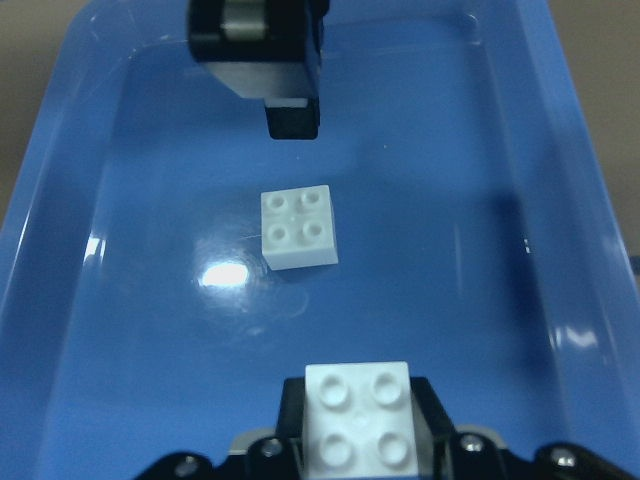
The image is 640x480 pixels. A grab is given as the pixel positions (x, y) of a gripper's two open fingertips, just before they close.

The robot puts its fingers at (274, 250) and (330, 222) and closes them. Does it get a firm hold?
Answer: No

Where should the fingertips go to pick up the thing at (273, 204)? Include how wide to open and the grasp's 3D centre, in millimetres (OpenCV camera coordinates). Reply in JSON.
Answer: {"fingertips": [[248, 243], [359, 227]], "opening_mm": 54, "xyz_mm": [-8, -3, 220]}

